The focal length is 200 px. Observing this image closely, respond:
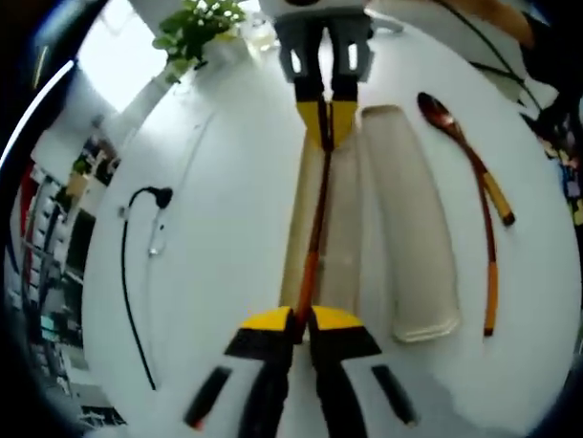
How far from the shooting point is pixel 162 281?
212 mm

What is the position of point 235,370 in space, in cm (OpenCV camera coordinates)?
(-1.9, 5.0, 5.0)

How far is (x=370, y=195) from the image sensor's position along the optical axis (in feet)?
0.53

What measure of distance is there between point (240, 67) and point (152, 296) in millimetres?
619

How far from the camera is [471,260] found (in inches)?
4.22

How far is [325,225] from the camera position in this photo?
0.543 ft

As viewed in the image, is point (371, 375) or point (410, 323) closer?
point (371, 375)

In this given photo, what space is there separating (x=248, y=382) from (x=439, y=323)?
0.13m

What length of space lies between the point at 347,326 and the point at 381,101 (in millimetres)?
254

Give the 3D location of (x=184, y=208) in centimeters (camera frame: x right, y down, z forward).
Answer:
(-14.7, -1.5, 24.8)

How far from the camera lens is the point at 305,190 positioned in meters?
0.19

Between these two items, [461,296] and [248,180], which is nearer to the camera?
[461,296]

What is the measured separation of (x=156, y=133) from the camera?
48.4 cm

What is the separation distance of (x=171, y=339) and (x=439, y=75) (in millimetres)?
546

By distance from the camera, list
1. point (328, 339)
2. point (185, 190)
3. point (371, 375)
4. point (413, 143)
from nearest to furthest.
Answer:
point (371, 375), point (328, 339), point (413, 143), point (185, 190)

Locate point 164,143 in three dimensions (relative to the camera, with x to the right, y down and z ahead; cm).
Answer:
(-31.5, -18.3, 39.6)

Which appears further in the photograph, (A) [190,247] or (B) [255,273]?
(A) [190,247]

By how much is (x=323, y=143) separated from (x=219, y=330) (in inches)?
7.80

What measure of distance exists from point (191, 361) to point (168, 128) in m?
0.55

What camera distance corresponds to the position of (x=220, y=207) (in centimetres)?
22.2

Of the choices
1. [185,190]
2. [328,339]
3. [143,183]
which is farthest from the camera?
[143,183]

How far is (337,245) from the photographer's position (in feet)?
0.51

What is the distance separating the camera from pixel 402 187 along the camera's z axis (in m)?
0.15
